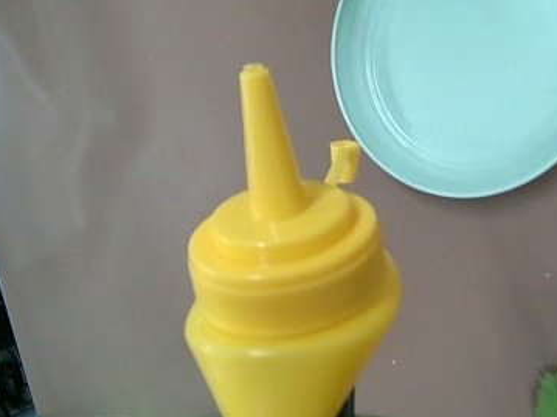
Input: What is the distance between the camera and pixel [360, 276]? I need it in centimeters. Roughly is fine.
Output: It's roughly 11 cm from the lens.
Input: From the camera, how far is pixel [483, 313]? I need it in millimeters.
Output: Roughly 414 mm.
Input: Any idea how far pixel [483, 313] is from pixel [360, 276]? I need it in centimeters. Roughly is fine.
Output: They're about 34 cm apart.
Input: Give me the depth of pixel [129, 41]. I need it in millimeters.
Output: Pixel [129, 41] sits about 627 mm away.
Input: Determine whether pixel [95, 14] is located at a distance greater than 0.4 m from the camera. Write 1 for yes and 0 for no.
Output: 1
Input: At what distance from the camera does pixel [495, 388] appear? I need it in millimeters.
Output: Somewhere near 415 mm.
